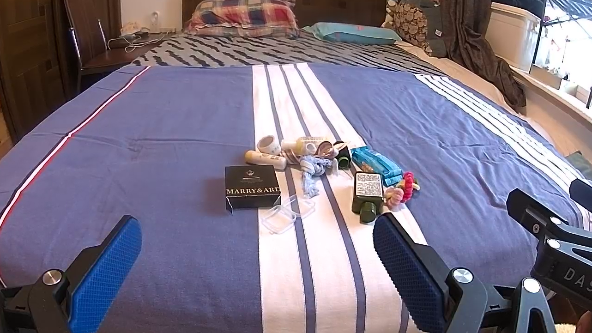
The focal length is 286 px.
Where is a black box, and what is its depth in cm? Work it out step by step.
Location: (252, 193)
Edge pixels: (225, 189), (278, 184)
Apparent span = sqrt((278 - 225)**2 + (189 - 184)**2) = 53 px
True span ~ 6.9 cm
Distance = focal length * true span / apparent span = 286 * 6.9 / 53 = 37.2 cm
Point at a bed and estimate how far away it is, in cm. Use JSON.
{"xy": [176, 136], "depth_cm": 52.4}
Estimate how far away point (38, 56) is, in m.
1.118
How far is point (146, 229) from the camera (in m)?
0.314
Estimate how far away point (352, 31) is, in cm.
156.2
